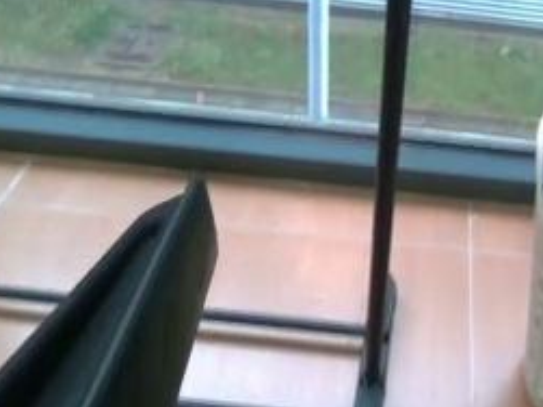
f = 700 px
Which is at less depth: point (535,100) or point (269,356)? point (269,356)
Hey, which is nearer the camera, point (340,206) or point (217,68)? point (340,206)
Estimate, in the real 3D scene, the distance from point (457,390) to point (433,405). 0.04 meters
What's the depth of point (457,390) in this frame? 0.94 meters
